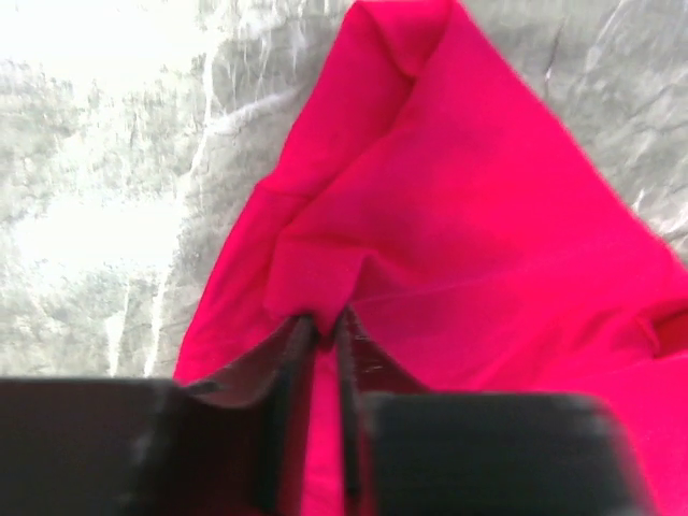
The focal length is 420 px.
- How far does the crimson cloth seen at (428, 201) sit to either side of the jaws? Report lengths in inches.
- right by 1.4 inches
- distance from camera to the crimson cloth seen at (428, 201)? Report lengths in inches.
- about 5.7 inches
